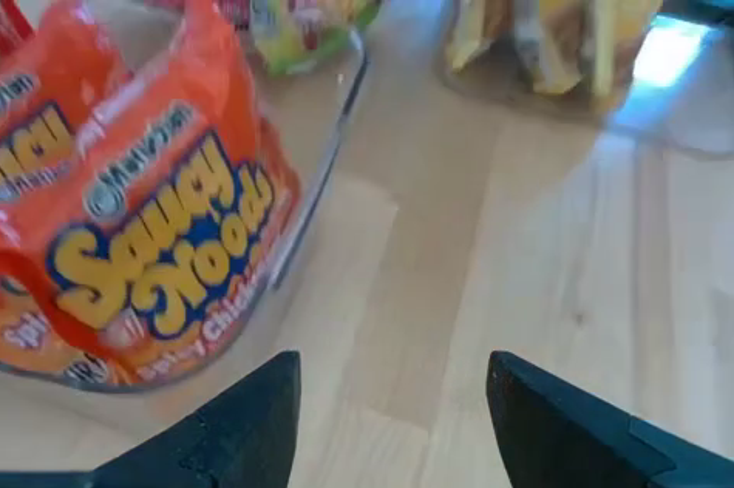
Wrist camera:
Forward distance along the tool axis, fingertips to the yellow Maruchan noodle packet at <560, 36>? 10.4 inches
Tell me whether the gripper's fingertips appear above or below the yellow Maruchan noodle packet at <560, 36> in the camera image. below
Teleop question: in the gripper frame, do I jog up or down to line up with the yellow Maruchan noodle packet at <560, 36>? up
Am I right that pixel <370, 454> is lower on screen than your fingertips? yes
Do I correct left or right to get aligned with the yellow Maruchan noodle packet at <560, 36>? right
